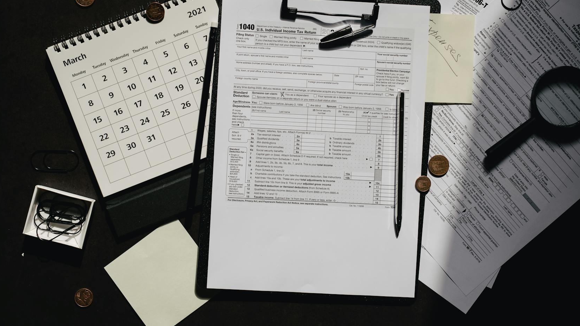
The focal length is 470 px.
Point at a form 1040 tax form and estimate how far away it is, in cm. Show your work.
Pixel: (314, 150)
Edge pixels: (309, 290), (320, 3)
Span in pixels = √((320 − 309)² + (290 − 3)²) = 287 px
True span ≈ 28.7 cm
Distance from the camera = focal length × true span ÷ span in pixels = 470 × 28.7 ÷ 287 = 47.0 cm
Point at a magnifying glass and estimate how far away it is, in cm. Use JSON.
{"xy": [552, 111], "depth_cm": 47.3}
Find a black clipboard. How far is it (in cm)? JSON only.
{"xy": [209, 152], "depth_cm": 47.3}
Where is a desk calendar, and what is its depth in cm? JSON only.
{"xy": [137, 89], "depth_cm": 48.2}
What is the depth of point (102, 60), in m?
0.481
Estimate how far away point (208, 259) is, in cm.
47.1
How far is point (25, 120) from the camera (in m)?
0.489
